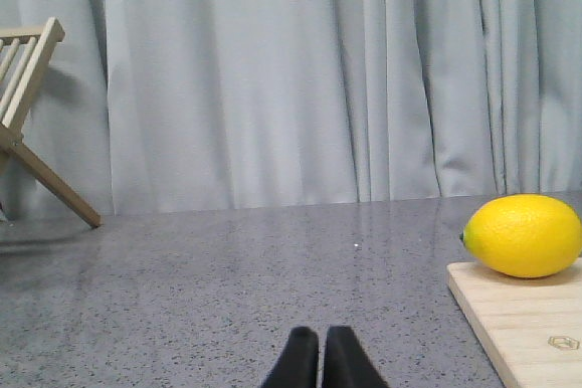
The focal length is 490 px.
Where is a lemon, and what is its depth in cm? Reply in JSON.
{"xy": [524, 235], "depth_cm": 36.5}
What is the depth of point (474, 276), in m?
0.402
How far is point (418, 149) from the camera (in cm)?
72.8
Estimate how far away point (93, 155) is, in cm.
73.3
